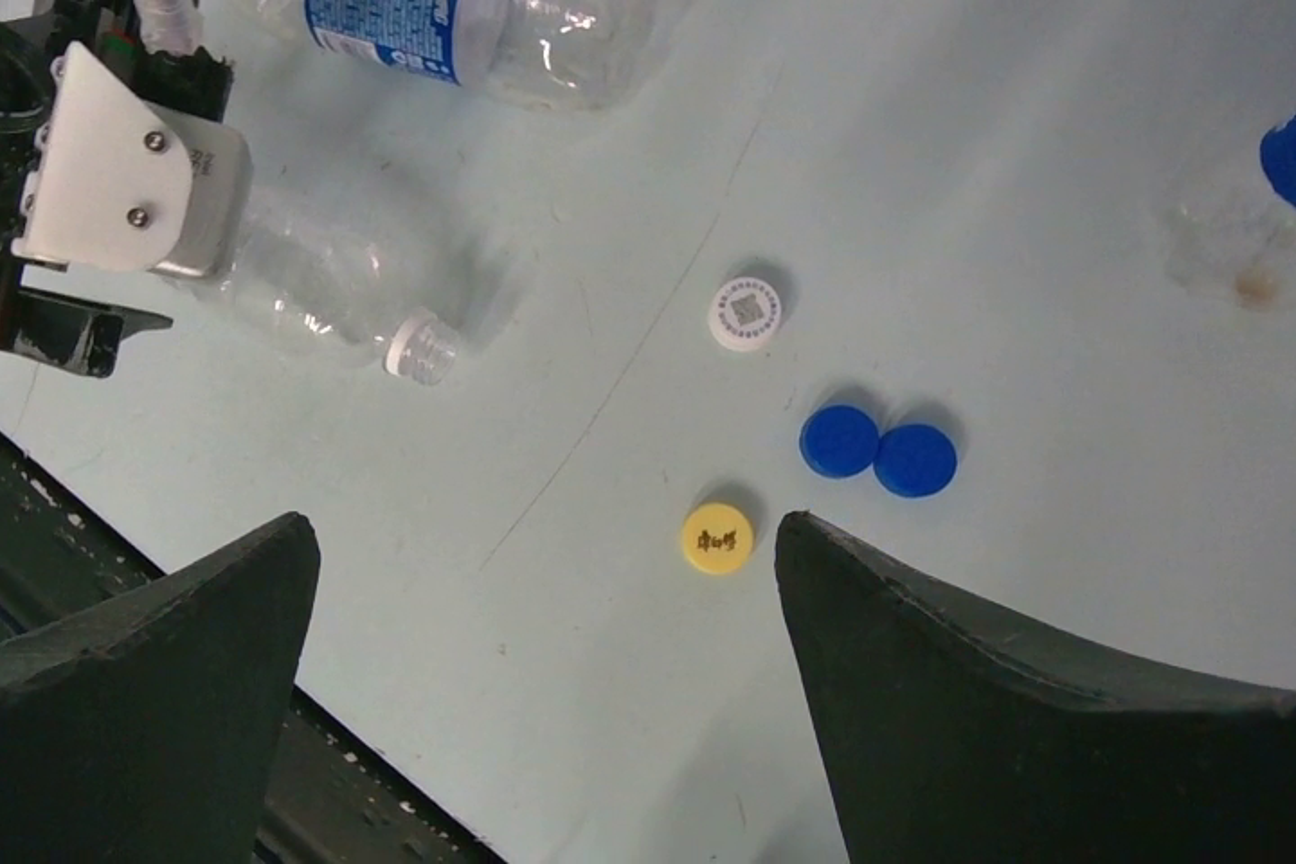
If the bottle near <1237, 216> and the yellow cap near <717, 530> exchange spots in this image, where does the bottle near <1237, 216> sit relative to the yellow cap near <717, 530>, right or left?
=> left
From the camera's spot, on which side of the bottle near <1237, 216> should I tell someone to look for the white cap near <749, 306>, left or right?
=> left
